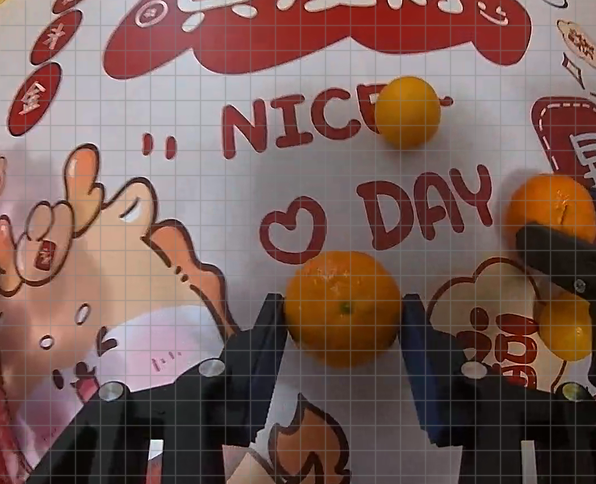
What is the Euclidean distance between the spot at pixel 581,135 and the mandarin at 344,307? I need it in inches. around 7.7 inches
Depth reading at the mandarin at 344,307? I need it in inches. around 3.9 inches
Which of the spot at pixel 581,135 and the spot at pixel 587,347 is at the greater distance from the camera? the spot at pixel 581,135
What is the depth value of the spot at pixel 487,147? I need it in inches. around 6.2 inches
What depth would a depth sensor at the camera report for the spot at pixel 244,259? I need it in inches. around 5.8 inches
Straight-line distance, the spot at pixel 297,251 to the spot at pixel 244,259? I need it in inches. around 0.9 inches
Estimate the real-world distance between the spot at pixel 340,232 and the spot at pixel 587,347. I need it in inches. around 5.0 inches
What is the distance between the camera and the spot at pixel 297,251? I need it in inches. around 5.8 inches
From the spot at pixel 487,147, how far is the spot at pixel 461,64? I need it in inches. around 2.3 inches
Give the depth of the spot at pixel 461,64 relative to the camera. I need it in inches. around 6.8 inches
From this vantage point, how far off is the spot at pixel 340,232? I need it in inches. around 5.9 inches
